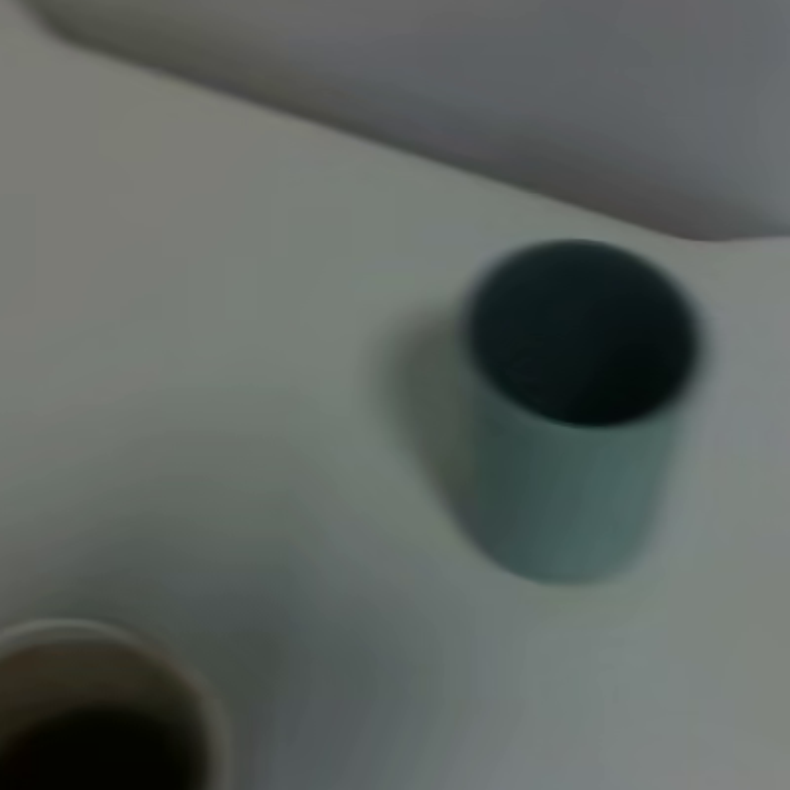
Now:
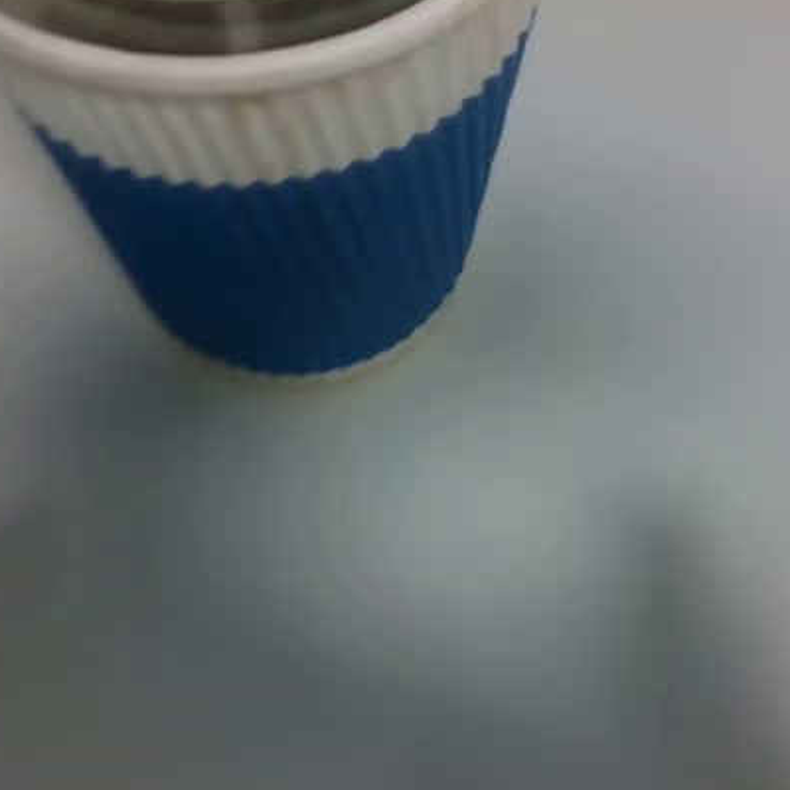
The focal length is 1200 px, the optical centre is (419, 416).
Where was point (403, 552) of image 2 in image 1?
out of view
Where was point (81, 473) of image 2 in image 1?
out of view
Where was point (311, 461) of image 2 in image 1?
out of view
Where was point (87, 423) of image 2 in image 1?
out of view
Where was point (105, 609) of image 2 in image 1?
out of view
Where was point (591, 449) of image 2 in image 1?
out of view
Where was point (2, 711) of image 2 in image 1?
out of view
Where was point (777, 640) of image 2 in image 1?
out of view
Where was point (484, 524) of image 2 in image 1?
out of view
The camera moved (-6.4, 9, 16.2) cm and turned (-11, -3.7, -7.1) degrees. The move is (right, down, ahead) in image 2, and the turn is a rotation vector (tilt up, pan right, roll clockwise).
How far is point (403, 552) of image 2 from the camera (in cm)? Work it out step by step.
Same point in image 1: out of view, so can't triangulate
Depth by eye ~ 17.7 cm
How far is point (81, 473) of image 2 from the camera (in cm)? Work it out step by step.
Same point in image 1: out of view, so can't triangulate
Depth by eye ~ 18.3 cm
